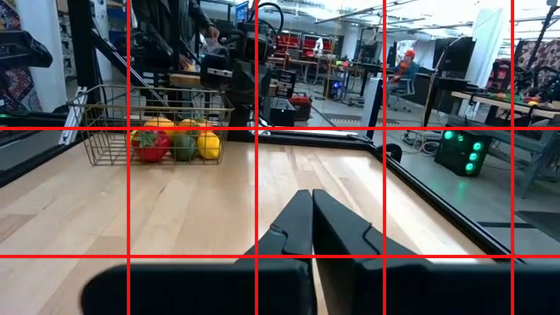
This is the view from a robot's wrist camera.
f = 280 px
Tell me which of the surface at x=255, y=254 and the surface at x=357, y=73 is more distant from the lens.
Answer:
The surface at x=357, y=73.
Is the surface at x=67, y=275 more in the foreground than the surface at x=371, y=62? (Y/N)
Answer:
Y.
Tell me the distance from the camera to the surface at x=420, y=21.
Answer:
4.69 m.
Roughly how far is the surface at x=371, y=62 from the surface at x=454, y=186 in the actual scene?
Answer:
2.82 m.
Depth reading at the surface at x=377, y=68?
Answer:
4.56 m.
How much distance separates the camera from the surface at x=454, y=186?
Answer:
2.77 m.
